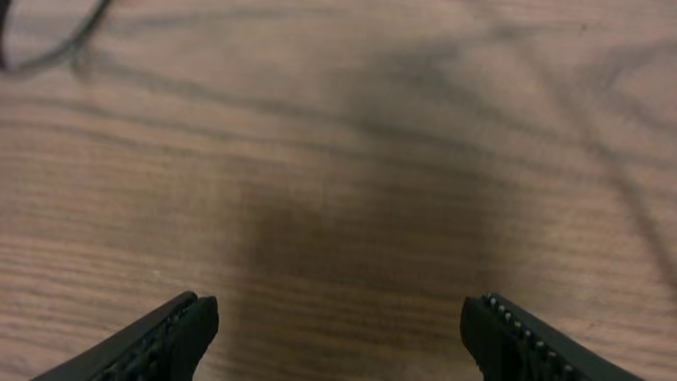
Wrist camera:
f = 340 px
- What is the direct line distance between pixel (x=382, y=323) and pixel (x=225, y=143)?
a. 2.4 in
b. 1.3 in
c. 4.5 in
d. 8.3 in
- c
- Can you tell how far pixel (x=225, y=143) is from the camera?
a. 3.4 in
b. 6.8 in
- b
- Checking: how far is pixel (x=125, y=93) from my camera right now?
a. 4.4 in
b. 7.5 in
c. 21.2 in
d. 12.6 in
- b
- Now find how far pixel (x=129, y=228) is from pixel (x=499, y=180).
a. 11.6 in
b. 6.8 in
c. 4.0 in
- b
- What is the distance between the camera and pixel (x=382, y=323)?
a. 3.2 in
b. 1.9 in
c. 5.4 in
- c
- What's the distance to pixel (x=36, y=338) from the camera position?
a. 5.7 in
b. 12.4 in
c. 2.6 in
- a
